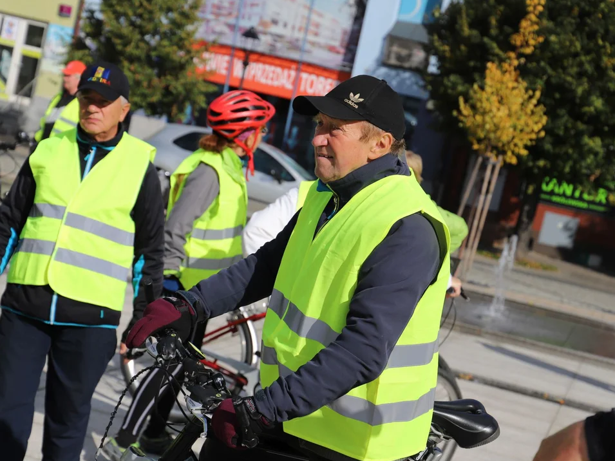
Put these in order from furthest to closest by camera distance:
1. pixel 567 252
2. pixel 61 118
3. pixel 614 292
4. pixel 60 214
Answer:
pixel 567 252 → pixel 614 292 → pixel 61 118 → pixel 60 214

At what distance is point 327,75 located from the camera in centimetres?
2509

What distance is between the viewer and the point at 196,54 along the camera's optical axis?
21862mm

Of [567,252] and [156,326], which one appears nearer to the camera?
[156,326]

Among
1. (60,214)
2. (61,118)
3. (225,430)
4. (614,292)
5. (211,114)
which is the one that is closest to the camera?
(225,430)

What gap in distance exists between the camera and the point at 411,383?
2387 millimetres

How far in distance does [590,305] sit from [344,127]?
1375cm

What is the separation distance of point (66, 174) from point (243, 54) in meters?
22.6

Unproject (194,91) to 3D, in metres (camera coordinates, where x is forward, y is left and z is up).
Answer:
(22.05, 2.98, 3.68)

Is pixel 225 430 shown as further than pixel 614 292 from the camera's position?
No

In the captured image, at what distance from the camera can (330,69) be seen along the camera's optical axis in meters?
25.0

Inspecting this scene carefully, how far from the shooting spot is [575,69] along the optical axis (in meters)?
17.6

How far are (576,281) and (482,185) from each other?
636 cm

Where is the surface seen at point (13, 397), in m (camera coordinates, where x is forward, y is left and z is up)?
(3.28, 1.15, -0.66)

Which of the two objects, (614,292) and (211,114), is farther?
(614,292)

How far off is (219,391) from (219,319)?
18.3ft

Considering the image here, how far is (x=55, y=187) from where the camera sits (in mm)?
3349

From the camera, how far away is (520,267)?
19428mm

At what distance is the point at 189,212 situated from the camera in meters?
4.31

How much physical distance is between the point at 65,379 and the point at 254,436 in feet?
4.88

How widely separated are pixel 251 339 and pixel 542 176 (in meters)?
14.9

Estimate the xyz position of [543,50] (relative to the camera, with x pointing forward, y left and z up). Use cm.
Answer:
(1818, -516, 393)

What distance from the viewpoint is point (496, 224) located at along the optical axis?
2255 cm
